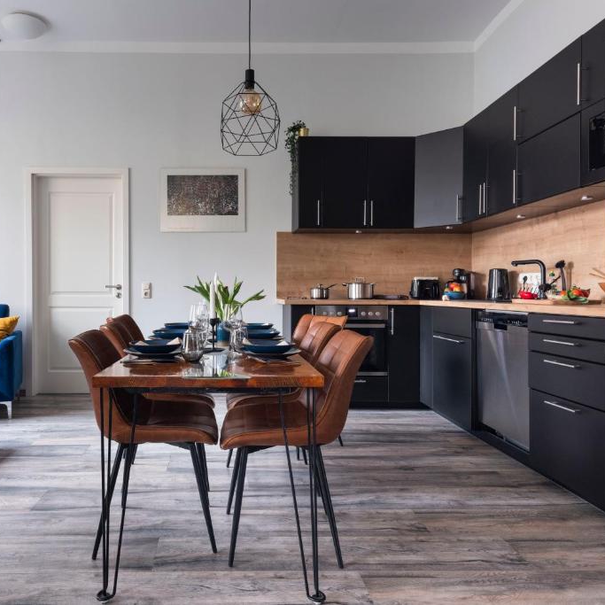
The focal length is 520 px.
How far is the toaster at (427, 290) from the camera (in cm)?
471.1
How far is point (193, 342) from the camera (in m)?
2.014
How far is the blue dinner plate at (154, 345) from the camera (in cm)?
204.3
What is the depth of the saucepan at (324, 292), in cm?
464.1
